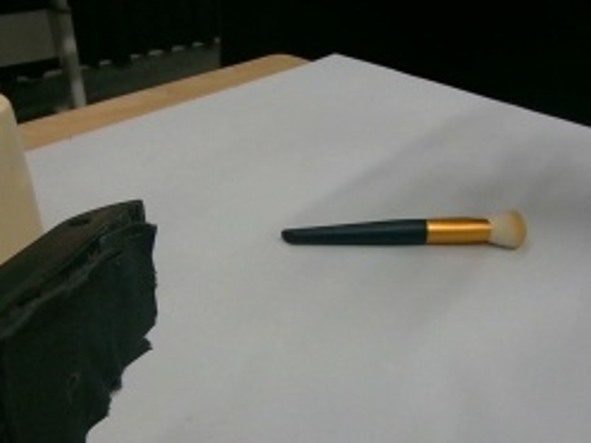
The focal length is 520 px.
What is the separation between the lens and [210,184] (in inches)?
16.35

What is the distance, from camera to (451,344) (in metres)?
0.283

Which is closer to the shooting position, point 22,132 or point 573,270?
point 573,270

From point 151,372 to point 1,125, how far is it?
133 millimetres

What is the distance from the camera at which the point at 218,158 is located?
451mm

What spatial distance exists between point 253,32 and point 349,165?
1242 millimetres

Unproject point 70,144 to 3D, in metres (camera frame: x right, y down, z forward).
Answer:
(-0.189, -0.066, 0.461)

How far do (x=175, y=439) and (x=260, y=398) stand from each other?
0.134ft

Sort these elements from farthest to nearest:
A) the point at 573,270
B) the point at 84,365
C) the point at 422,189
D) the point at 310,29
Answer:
1. the point at 310,29
2. the point at 422,189
3. the point at 573,270
4. the point at 84,365

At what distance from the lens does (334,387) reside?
258 millimetres

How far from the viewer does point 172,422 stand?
0.241 meters

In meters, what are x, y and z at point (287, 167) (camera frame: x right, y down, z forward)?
(-0.006, -0.046, 0.444)

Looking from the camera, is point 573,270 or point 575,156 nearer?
point 573,270

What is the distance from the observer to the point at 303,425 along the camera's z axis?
0.240 m

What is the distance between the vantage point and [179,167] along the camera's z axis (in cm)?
43.4

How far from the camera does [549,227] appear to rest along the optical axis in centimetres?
38.4

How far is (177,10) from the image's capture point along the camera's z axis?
259.5 cm

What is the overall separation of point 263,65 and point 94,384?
701 millimetres

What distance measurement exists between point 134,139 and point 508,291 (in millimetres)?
338

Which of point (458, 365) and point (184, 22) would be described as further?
point (184, 22)

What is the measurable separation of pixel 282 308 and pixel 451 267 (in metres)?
0.119

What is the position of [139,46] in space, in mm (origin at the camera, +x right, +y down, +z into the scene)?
(-735, -837, 2541)

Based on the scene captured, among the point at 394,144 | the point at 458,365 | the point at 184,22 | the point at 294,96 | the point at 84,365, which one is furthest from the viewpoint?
the point at 184,22
